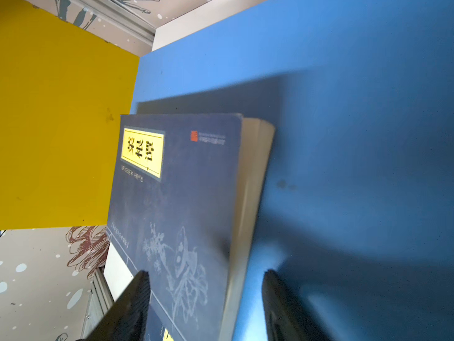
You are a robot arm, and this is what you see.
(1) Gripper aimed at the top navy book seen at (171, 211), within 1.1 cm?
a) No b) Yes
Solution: a
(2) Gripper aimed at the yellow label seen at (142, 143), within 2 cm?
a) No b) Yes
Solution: a
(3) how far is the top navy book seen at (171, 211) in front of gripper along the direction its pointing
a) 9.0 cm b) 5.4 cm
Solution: b
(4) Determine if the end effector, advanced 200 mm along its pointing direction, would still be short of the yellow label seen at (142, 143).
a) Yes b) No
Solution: b
